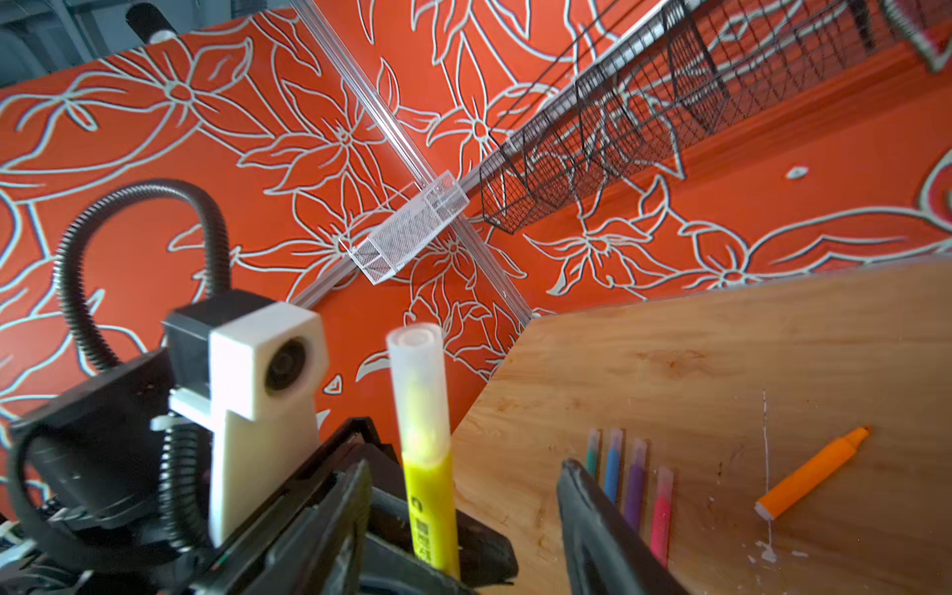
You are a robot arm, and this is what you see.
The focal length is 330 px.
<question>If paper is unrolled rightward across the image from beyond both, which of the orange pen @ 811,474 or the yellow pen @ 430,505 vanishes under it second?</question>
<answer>the orange pen</answer>
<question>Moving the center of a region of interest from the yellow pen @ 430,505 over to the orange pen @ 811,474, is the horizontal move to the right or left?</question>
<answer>right</answer>
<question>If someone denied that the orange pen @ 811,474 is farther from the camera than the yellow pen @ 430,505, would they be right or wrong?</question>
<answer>wrong</answer>
